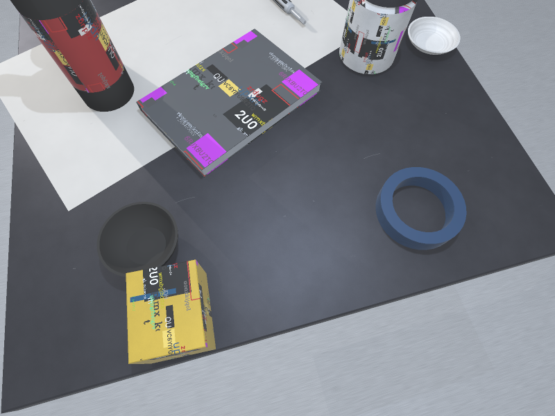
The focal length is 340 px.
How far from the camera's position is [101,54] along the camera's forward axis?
0.439 metres

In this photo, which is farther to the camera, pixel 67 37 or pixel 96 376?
pixel 67 37

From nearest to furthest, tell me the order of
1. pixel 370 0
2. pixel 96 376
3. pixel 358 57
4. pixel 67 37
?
pixel 96 376, pixel 67 37, pixel 370 0, pixel 358 57

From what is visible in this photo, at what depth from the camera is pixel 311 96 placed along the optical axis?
0.524 meters

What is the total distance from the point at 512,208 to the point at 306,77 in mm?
336

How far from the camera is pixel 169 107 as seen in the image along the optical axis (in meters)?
0.491

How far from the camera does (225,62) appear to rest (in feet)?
1.729

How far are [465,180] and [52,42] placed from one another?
544 mm

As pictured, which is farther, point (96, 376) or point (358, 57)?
point (358, 57)

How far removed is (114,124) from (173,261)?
23.1 centimetres

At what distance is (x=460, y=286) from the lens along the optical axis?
1.073 metres

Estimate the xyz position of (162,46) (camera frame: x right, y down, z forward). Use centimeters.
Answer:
(-18.9, -26.5, 56.6)

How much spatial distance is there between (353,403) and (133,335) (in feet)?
2.680

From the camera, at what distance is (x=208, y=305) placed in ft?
1.257

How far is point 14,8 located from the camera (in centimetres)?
157.6

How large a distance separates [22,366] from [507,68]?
1809 mm

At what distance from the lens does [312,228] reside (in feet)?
1.437

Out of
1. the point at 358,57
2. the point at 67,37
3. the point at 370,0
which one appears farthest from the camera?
the point at 358,57

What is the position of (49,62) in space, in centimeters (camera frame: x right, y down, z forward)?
(-36.4, -23.2, 55.0)

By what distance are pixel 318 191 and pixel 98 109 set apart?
34.4cm

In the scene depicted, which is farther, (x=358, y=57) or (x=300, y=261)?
(x=358, y=57)

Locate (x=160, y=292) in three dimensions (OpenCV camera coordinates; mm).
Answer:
(-116, 84, 342)

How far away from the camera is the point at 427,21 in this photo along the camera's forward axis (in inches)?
22.67
